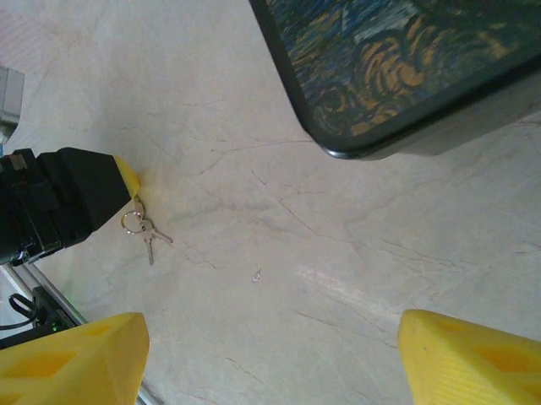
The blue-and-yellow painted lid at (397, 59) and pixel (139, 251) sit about 28 cm from each other.
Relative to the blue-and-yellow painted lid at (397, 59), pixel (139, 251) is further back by 23 cm.
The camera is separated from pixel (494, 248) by 13 cm.
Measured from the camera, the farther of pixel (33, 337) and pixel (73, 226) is pixel (33, 337).
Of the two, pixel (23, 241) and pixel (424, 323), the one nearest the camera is pixel (424, 323).
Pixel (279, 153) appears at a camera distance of 19 cm.
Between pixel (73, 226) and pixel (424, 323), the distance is 21 cm.
